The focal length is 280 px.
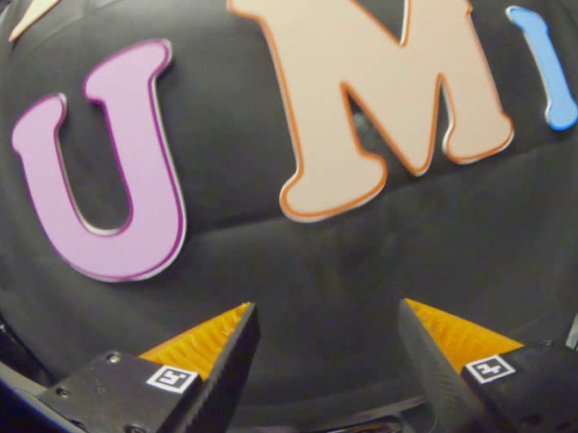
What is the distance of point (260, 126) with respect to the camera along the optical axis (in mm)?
270

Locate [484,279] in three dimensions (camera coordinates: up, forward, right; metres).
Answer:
(-0.113, 0.329, 0.277)

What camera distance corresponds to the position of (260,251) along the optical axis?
305 mm

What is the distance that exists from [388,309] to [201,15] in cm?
47.5

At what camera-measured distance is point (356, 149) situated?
10.86 inches

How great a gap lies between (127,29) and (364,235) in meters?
0.423

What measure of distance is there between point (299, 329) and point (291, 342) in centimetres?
2.7

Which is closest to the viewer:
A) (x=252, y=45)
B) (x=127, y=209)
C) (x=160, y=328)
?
(x=252, y=45)

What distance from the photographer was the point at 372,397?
0.366 metres

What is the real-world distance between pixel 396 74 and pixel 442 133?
9.5cm

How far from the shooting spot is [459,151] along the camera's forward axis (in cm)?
28.3

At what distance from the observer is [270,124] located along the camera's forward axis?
10.63 inches

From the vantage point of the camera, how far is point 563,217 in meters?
0.319

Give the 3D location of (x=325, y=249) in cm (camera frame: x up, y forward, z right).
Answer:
(-4.2, 30.7, 3.9)

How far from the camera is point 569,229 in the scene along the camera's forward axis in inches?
12.72

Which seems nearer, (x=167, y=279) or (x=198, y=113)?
(x=198, y=113)

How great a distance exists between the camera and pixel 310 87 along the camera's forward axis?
0.837 ft

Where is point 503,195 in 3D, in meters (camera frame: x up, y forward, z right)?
(0.026, 0.304, 0.290)

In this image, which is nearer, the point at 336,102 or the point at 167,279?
the point at 336,102

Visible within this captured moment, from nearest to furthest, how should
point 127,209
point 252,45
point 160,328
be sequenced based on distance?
point 252,45 → point 127,209 → point 160,328

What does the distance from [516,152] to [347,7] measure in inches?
12.56

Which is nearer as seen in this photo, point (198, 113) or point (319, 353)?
point (198, 113)

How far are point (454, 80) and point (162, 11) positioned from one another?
0.382 metres
